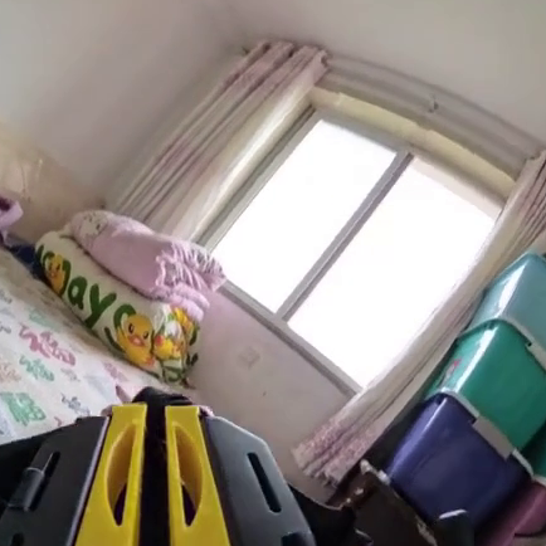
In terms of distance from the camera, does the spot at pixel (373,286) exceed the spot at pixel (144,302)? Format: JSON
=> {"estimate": true}
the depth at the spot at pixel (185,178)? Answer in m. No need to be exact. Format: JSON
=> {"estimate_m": 2.3}
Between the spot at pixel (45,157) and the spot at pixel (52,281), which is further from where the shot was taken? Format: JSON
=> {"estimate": "spot at pixel (45,157)"}
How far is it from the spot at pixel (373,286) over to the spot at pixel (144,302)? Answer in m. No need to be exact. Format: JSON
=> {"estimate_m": 1.3}
